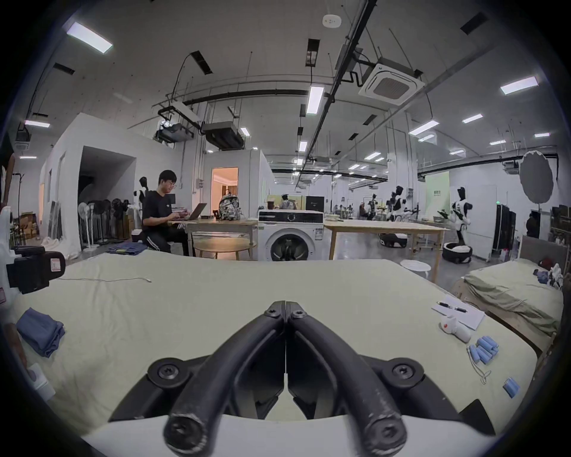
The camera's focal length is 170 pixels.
Prompt: If you measured straight from pixel [327, 116] to pixel [428, 178] with a ruler, what would you get?
Response: Measured in 3D, the distance from pixel [327, 116] to pixel [428, 178] is 5.28 metres.

Prompt: If you measured straight from pixel [383, 252] to pixel [235, 264] with a ruler, what would you get?
Response: Measured in 3D, the distance from pixel [383, 252] to pixel [235, 264] is 3.79 metres.

Prompt: If you measured straight from pixel [184, 145] to pixel [261, 165] with a ruler, what would you get?
Response: Measured in 3D, the distance from pixel [184, 145] to pixel [261, 165] is 3.29 metres.

